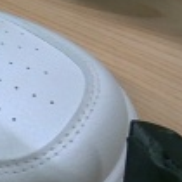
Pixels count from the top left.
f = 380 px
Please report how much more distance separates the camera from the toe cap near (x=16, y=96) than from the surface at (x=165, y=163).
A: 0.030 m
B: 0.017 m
A
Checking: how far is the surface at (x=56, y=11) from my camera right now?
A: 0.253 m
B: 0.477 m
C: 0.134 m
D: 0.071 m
A
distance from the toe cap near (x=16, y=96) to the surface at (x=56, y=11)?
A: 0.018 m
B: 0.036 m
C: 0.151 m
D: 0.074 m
C
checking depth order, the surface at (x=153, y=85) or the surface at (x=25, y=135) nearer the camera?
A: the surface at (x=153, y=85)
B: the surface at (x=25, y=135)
B
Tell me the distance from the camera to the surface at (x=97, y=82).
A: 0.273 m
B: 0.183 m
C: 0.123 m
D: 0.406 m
C
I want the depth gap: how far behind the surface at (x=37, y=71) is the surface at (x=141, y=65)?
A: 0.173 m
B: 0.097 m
B
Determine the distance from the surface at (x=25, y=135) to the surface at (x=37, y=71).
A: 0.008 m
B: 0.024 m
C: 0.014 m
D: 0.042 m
B
